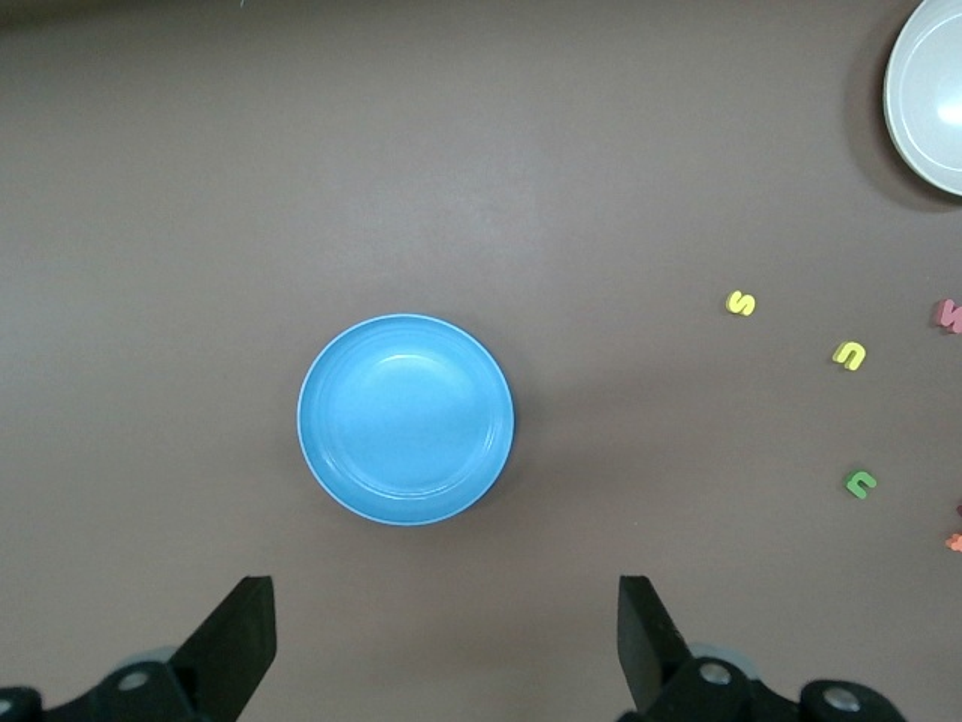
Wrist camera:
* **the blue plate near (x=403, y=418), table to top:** 1.8 cm.
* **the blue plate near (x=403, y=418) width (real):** 19.8 cm.
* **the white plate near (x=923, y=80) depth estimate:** 51.6 cm.
